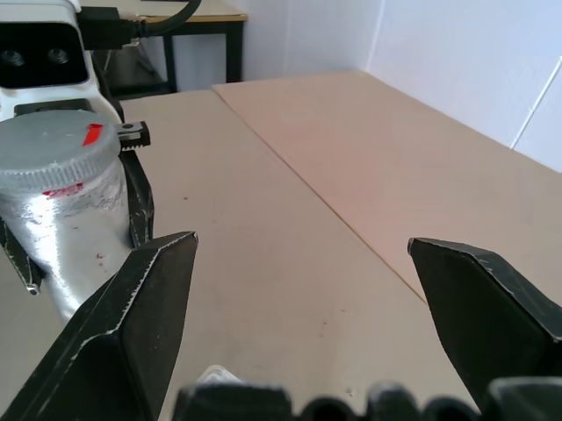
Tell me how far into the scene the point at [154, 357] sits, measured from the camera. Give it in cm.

around 6.9 centimetres

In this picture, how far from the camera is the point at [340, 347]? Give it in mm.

around 279 millimetres

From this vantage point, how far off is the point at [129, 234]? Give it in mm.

around 154 millimetres

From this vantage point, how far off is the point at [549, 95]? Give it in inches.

around 21.3 inches

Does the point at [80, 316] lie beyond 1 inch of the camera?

yep

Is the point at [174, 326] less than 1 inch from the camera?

nope

